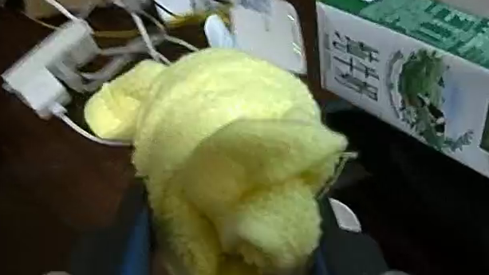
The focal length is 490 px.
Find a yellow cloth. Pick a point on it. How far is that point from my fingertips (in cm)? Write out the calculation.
Where the fingertips would meet: pixel (222, 195), depth ≈ 13.1 cm
Yellow cloth: pixel (234, 149), depth ≈ 10.0 cm
Ahead = object depth - fingertip depth = 10.0 - 13.1 = -3.1 cm
Right of the fingertips ≈ 0.3 cm
Down from the fingertips ≈ -1.8 cm
Straight-line distance = √(ahead² + right² + down²) = √((-3.1)² + 0.3² + (-1.8)²) = 3.6 cm
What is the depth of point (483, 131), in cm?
18.2
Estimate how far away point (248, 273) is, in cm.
9.5
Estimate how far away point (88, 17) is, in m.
0.753
